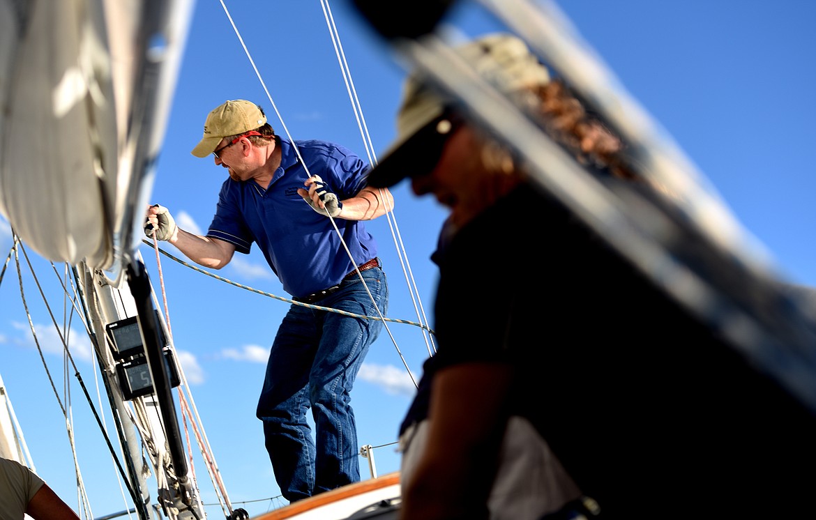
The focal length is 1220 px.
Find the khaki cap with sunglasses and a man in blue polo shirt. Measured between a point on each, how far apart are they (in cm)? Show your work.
Khaki cap with sunglasses: pixel (229, 124), depth ~ 488.3 cm
Man in blue polo shirt: pixel (307, 269), depth ~ 491.0 cm
Gap in the image plane ~ 66.0 cm
Depth gap = 491.0 - 488.3 = 2.7 cm
Total distance = sqrt(gap in the image plane**2 + depth gap**2) = sqrt(66.0**2 + 2.7**2) = 66.1 cm
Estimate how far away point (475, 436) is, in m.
2.633
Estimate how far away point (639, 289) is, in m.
2.600
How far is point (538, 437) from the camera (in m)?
2.750
